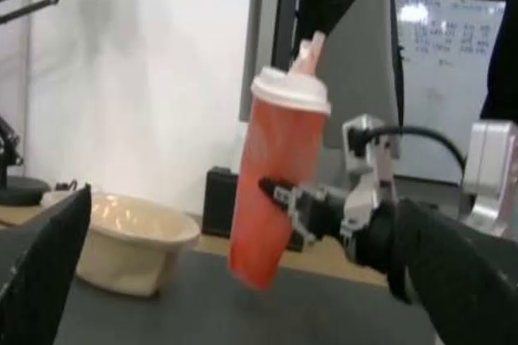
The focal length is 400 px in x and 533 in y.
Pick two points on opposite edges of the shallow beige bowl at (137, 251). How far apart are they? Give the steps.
Actual size ≈ 13.0 cm
Opposite edges: (128, 294), (149, 201)
Apparent size = √((149 - 128)² + (294 - 201)²) = 95 px
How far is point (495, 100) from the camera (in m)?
1.24
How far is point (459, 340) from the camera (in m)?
0.10
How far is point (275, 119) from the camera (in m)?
0.44
